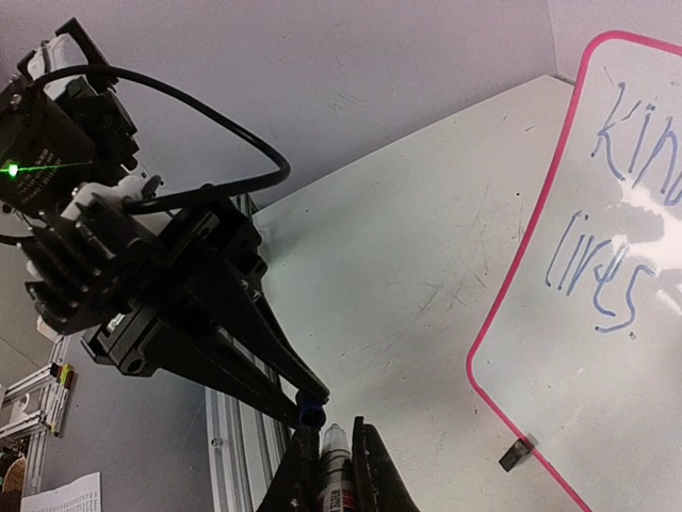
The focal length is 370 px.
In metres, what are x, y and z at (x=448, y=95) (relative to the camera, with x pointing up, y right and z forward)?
(0.329, 0.235, 0.674)

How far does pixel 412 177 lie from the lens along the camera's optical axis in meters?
0.58

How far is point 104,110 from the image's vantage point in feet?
0.71

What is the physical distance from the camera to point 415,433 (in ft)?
1.04

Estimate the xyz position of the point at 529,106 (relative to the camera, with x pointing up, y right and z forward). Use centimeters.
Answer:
(29.1, 37.8, 59.8)

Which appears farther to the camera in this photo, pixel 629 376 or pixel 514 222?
pixel 514 222

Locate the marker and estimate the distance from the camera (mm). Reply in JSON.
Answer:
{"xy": [336, 453], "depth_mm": 76}

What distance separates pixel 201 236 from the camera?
0.16 metres

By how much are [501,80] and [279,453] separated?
2.604 feet

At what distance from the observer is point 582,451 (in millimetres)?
198

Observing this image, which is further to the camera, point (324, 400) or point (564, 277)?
point (564, 277)

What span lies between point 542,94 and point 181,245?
744 mm

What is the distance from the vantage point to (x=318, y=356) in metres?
0.42

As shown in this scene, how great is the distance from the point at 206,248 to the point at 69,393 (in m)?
0.69

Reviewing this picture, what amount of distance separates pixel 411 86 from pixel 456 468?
2.088 feet

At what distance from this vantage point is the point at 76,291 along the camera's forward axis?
7.5cm

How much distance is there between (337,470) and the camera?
7.0 cm

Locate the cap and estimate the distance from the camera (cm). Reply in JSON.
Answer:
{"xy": [310, 406], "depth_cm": 14.9}

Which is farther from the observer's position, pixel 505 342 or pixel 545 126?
pixel 545 126
